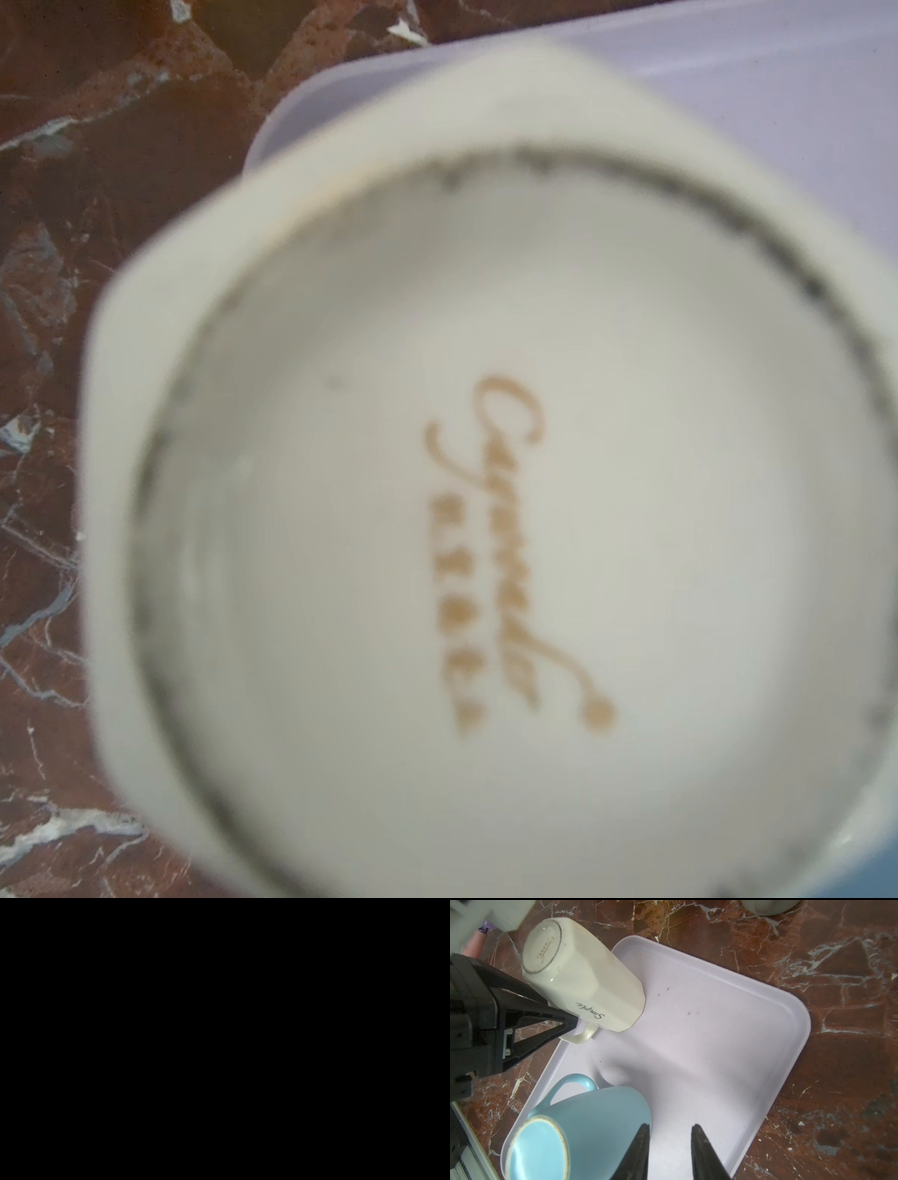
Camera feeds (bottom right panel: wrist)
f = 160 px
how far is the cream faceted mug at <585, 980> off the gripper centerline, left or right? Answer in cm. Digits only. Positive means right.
-7.2

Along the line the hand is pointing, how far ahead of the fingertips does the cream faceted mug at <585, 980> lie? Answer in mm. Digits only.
89

